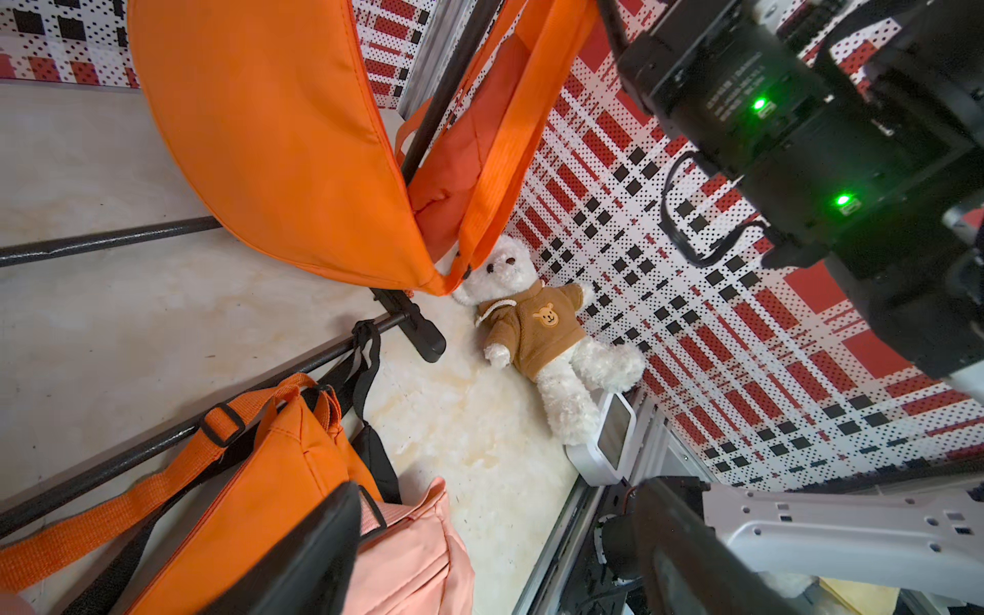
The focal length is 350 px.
In the gripper's forward direction, the gap from the tips to the white teddy bear at <538, 330> measures 14.1 in.
In the photo, the white teddy bear at <538, 330> is found to the right of the gripper.
With respect to the gripper tips, the lateral displacement of the orange backpack at <278, 478> is 6.5 in left.
Ignoring sideways offset, the orange backpack at <278, 478> is ahead of the fingertips along the tool axis by 4.5 in.
